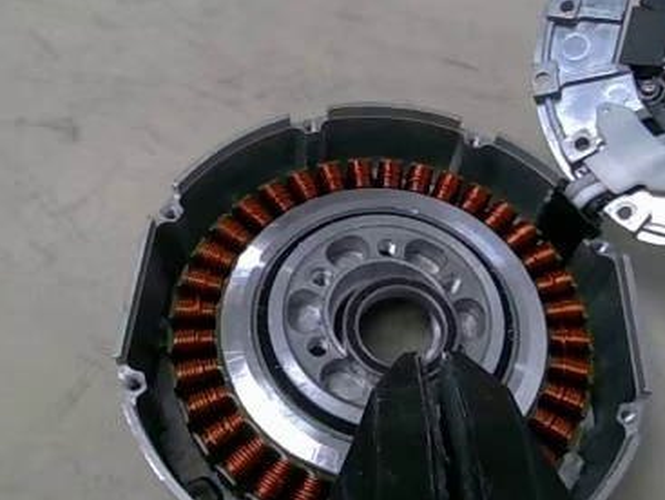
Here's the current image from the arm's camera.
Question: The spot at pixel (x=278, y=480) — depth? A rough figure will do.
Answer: ~10 cm

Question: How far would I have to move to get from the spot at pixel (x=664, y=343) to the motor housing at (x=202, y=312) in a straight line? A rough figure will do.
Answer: ~8 cm

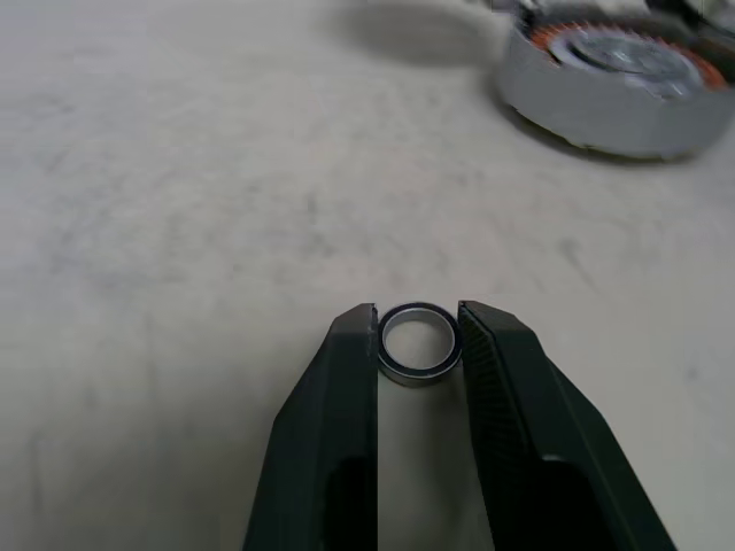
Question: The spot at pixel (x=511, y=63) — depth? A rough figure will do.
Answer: ~17 cm

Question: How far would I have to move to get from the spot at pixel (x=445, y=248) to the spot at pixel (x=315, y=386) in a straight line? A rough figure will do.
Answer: ~7 cm

